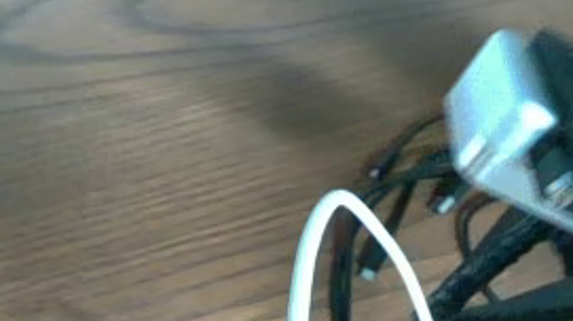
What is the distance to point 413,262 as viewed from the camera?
410 mm

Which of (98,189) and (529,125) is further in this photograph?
(98,189)

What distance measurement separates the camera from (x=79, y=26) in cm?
42.9

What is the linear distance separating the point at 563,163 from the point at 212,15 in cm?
34.1

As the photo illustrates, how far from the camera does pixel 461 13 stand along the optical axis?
523 millimetres

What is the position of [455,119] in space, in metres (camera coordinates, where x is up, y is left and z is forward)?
(0.010, -0.043, 0.174)

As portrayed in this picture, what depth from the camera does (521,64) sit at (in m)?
0.165

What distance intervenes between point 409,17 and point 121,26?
0.207 metres

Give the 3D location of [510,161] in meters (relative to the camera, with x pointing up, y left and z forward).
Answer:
(0.000, -0.051, 0.156)

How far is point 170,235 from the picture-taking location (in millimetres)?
379

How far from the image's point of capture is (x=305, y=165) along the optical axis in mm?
423

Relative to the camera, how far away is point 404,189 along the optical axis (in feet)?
1.421

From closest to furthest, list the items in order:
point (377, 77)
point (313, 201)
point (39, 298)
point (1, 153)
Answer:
point (39, 298) → point (1, 153) → point (313, 201) → point (377, 77)

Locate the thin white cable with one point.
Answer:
[301, 273]

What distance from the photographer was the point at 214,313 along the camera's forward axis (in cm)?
36.4

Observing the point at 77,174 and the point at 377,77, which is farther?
the point at 377,77

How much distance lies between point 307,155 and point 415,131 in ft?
0.261

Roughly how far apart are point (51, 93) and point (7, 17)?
0.060 meters
